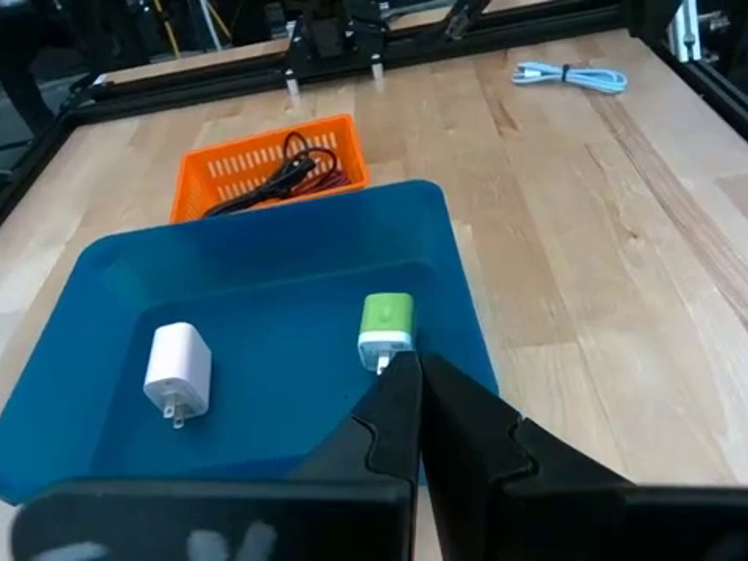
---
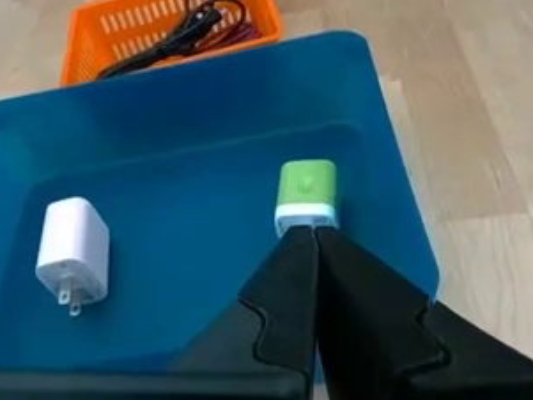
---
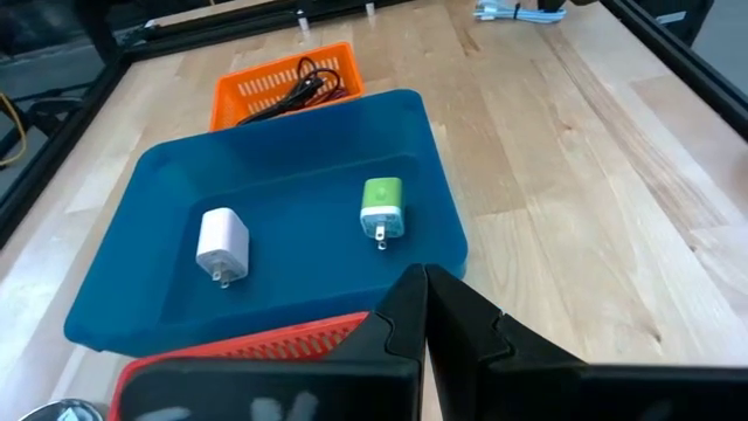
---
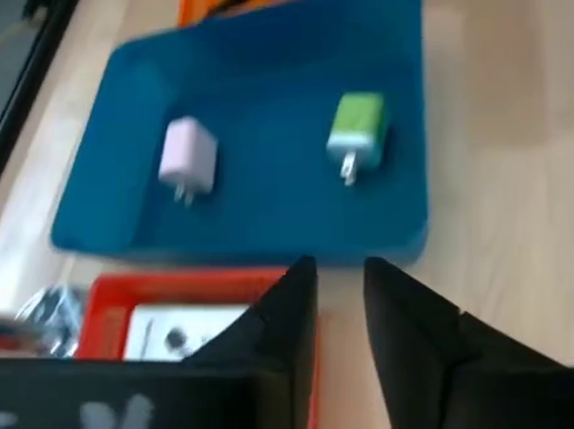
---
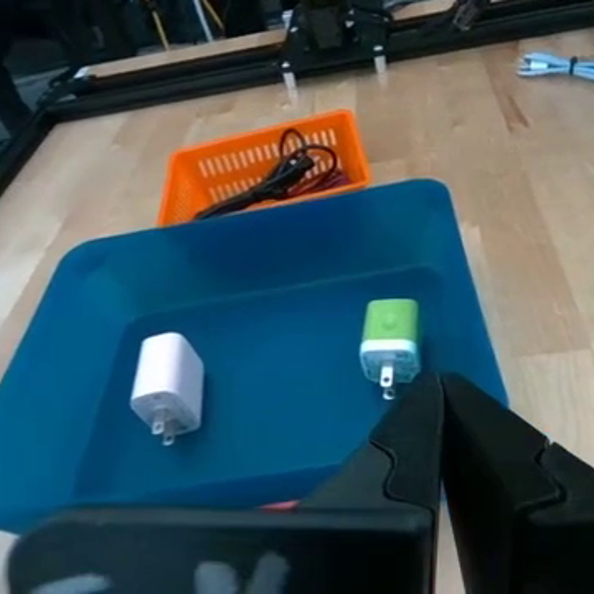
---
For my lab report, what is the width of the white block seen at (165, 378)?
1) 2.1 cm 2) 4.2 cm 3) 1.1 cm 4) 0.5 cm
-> 2
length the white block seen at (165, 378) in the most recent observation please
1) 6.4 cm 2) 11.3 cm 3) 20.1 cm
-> 1
